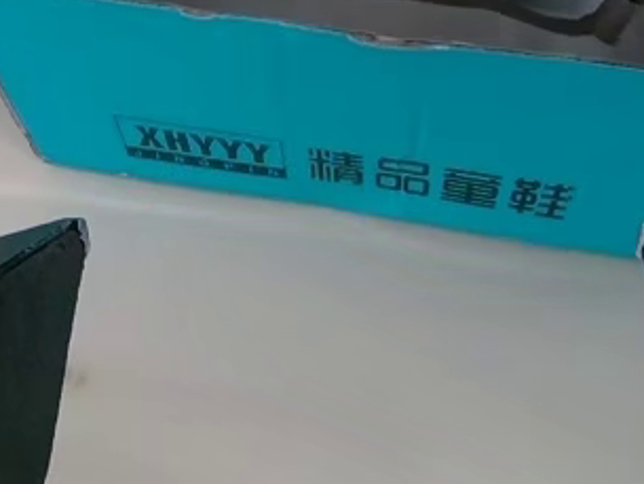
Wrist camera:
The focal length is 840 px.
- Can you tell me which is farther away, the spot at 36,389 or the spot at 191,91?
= spot at 191,91
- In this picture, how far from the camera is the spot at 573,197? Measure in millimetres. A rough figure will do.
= 217
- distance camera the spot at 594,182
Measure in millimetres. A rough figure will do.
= 210
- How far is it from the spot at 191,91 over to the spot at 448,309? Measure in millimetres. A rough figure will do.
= 93
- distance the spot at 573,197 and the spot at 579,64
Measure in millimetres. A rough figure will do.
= 50
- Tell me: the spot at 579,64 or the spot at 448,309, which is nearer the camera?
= spot at 579,64
